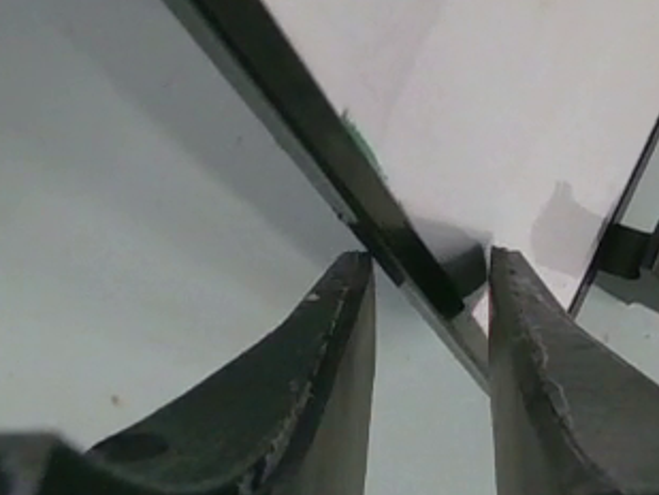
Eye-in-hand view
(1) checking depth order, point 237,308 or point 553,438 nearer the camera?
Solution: point 553,438
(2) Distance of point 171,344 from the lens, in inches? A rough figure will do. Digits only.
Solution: 8
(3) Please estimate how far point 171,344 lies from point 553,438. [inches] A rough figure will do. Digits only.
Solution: 5
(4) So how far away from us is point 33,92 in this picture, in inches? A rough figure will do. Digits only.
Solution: 8
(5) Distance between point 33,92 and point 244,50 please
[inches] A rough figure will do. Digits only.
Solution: 5
